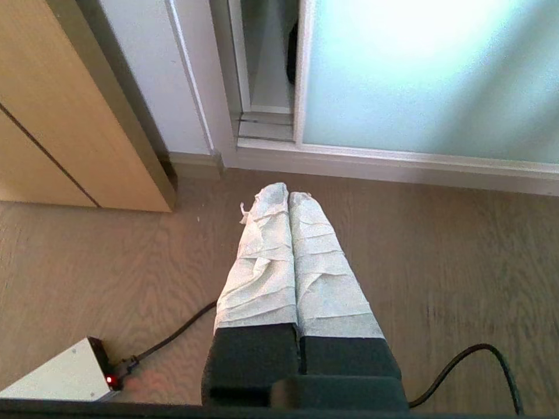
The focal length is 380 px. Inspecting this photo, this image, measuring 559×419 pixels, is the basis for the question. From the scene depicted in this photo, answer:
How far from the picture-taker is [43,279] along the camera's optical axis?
0.722 m

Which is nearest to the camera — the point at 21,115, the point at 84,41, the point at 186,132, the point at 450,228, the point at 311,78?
the point at 84,41

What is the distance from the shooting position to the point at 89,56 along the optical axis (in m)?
0.405

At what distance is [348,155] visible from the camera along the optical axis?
0.765 metres

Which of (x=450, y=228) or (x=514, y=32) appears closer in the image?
(x=514, y=32)

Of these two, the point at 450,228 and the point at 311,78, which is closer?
the point at 311,78

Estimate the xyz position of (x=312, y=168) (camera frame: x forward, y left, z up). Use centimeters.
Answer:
(80.8, -6.8, 8.7)

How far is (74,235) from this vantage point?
75.9 cm

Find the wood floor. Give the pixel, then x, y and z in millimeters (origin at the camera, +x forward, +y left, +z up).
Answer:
[21, 280], at (721, 525, -144)

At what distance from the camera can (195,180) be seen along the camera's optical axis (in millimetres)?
813

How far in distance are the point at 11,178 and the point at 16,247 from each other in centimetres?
17.7

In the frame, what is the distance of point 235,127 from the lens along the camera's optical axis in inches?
29.09

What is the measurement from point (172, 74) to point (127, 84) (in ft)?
0.268

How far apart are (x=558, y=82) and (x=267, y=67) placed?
1.734ft

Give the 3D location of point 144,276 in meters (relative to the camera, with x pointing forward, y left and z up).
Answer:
(0.726, 0.268, -0.133)

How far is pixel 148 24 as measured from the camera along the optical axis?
0.475m

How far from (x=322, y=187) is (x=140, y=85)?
0.416m

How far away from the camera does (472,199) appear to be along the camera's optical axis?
80.9cm
